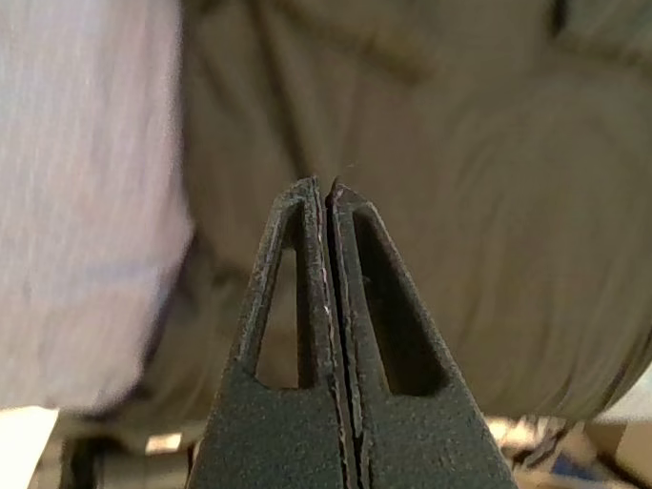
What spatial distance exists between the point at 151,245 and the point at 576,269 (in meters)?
0.28

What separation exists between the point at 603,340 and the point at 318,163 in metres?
0.29

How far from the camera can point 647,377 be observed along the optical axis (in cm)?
53.9

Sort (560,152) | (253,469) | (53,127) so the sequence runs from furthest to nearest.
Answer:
(560,152) > (53,127) > (253,469)

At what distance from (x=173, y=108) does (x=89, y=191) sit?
5.1 cm

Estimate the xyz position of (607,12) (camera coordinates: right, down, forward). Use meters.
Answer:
(0.163, -0.136, 0.372)

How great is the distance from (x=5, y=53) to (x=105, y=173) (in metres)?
0.06

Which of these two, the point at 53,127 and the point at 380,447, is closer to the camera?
the point at 380,447

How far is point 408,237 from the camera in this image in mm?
355

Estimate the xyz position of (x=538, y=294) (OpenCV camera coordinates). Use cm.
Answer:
(13.6, 3.2, 41.7)

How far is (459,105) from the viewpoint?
1.145 ft

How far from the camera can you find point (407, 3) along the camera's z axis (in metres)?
0.30

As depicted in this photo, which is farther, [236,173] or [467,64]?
[467,64]

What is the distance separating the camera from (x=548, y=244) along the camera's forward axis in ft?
1.33

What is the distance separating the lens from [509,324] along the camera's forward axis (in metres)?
0.42

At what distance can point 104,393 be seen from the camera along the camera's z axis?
31.0 centimetres

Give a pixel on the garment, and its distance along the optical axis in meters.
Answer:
(468, 203), 0.372 meters

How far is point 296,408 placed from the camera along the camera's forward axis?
8.1 centimetres
